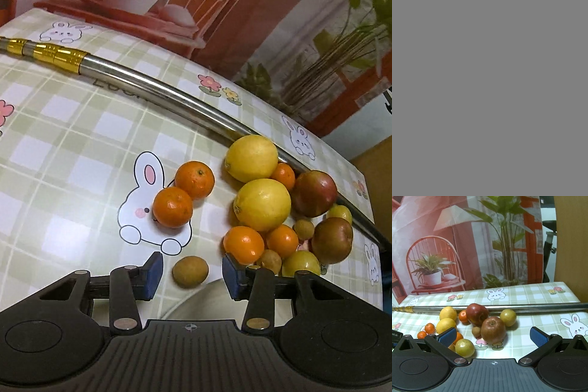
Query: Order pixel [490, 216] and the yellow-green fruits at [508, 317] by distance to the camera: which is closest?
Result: the yellow-green fruits at [508, 317]
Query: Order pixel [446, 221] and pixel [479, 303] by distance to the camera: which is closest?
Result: pixel [479, 303]
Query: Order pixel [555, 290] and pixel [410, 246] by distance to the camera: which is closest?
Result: pixel [555, 290]
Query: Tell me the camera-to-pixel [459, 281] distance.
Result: 0.725 m
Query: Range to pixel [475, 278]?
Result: 0.715 m
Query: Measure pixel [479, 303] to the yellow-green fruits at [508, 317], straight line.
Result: 0.169 m
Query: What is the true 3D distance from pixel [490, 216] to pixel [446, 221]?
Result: 0.245 m
